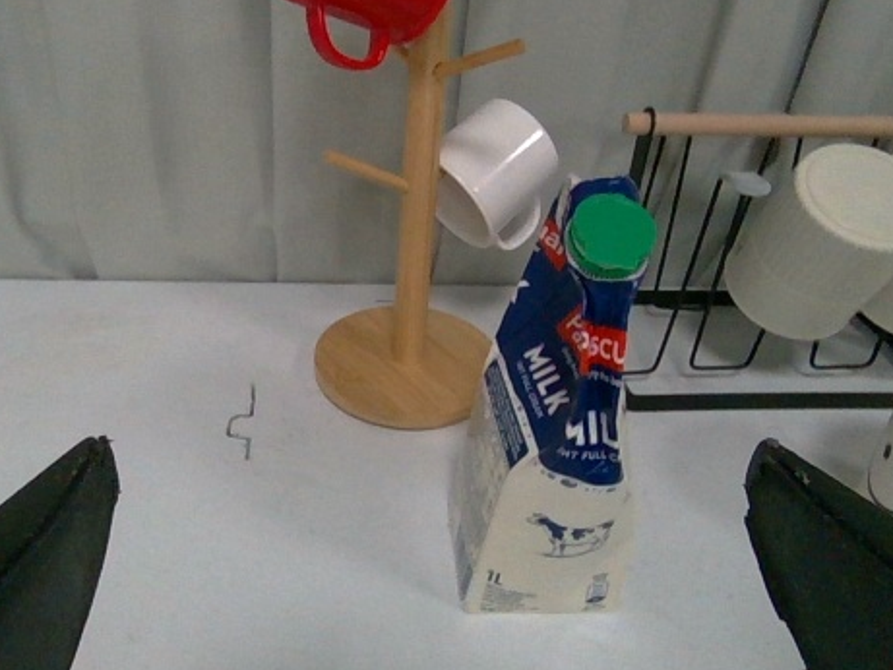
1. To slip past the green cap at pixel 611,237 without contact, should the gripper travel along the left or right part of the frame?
left
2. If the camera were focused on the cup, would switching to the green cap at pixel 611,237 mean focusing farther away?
no
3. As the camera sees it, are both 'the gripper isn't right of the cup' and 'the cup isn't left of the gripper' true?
yes
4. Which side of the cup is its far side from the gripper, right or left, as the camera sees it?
right
